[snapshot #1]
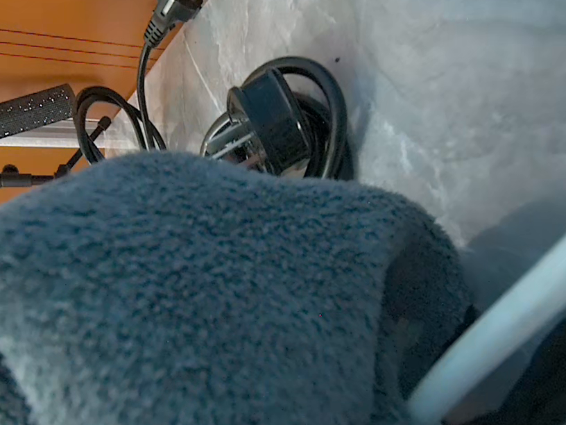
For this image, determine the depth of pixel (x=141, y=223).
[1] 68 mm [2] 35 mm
[1]
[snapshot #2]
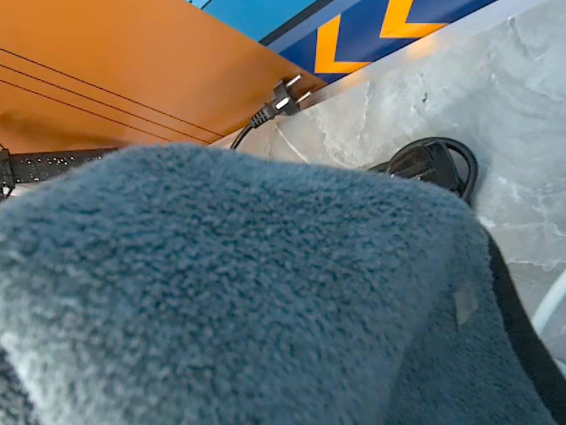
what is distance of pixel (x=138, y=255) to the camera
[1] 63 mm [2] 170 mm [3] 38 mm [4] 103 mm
[1]
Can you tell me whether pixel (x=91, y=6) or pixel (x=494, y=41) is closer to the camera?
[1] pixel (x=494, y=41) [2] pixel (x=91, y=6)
[1]
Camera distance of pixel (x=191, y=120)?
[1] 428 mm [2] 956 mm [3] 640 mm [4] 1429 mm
[3]
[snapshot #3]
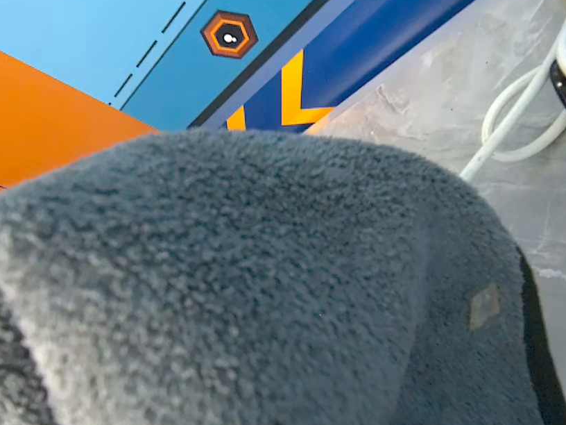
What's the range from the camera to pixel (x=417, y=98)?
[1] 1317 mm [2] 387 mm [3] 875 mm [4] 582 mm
[2]
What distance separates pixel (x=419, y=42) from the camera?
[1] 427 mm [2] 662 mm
[1]
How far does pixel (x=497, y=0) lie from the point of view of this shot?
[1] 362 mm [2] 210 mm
[1]
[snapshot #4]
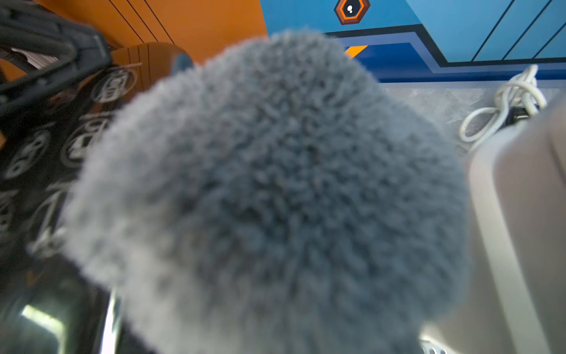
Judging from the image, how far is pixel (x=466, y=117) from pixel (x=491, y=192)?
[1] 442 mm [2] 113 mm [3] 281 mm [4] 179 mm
[3]
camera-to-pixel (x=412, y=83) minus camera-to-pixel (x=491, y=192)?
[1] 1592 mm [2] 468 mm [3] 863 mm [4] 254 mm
[4]
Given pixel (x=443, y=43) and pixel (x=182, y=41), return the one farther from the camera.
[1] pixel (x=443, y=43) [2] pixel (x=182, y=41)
[2]
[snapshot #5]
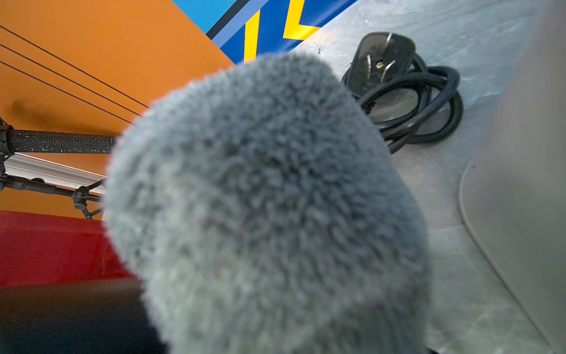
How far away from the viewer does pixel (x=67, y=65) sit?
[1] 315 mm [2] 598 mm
[1]
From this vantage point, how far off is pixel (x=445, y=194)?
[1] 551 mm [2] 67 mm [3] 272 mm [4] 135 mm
[4]
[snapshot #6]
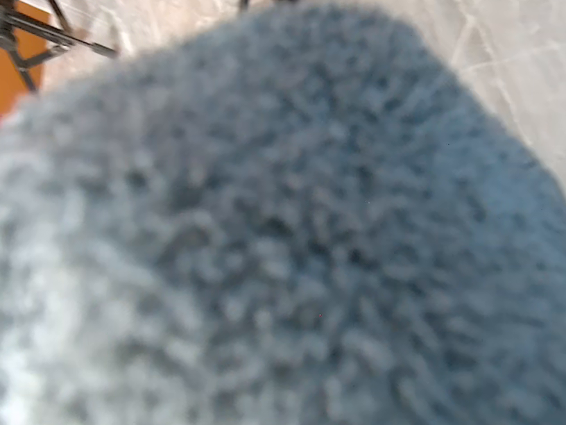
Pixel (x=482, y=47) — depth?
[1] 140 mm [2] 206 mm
[2]
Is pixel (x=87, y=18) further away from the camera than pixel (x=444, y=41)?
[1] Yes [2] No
[1]
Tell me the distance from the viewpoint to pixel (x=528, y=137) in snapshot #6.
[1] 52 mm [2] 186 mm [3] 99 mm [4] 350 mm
[2]
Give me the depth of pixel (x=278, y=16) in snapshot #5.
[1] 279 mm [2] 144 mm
[1]
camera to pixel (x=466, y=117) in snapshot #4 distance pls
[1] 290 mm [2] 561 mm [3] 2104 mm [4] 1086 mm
[1]
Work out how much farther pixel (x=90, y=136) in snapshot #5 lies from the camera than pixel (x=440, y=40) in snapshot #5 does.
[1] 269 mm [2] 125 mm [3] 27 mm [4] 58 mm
[1]
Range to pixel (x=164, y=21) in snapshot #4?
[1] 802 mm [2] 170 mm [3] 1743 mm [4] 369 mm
[4]
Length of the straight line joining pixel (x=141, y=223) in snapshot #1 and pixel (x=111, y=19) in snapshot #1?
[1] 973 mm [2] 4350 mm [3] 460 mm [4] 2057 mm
[3]
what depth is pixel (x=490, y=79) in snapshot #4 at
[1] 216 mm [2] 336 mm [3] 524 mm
[2]
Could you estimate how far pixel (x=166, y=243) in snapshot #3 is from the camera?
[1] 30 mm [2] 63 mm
[2]
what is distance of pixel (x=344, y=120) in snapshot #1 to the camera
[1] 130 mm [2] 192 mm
[2]
